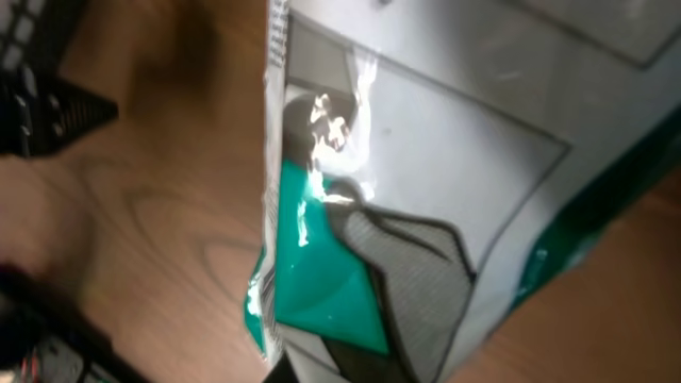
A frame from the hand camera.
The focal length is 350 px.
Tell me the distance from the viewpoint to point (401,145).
0.064m
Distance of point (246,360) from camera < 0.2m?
No
